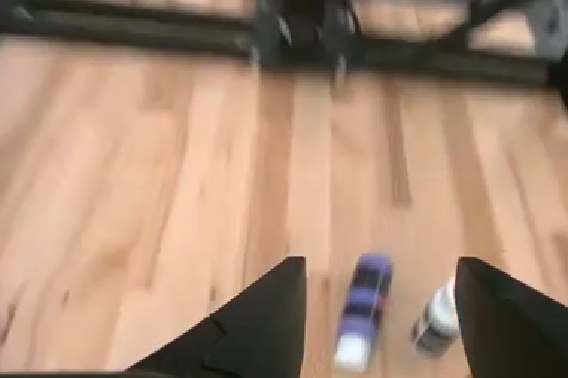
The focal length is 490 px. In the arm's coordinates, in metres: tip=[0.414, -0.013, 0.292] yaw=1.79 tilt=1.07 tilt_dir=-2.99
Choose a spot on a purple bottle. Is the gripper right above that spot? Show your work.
Purple bottle: at (364, 310)
Spot straight below the gripper: below the picture
Offset right in the picture: about 0.034 m
Offset up in the picture: about 0.131 m
Picture right, in the arm's axes = (cos(yaw), sin(yaw)) = (cos(1.79), sin(1.79)) = (-0.217, 0.976)
Picture up, in the arm's axes = (-sin(yaw), cos(yaw)) = (-0.976, -0.217)
Move = offset right * picture right + offset up * picture up = 0.034 * (-0.217, 0.976) + 0.131 * (-0.976, -0.217) = (-0.135, 0.005) m
Goal = tip + move = (0.414, -0.013) + (-0.135, 0.005) = (0.279, -0.008) m
Distance to move = sqrt((-0.135)^2 + 0.005^2) = 0.135 m
Lined up (within 0.02 m)? 0.135 >= 0.02, so no
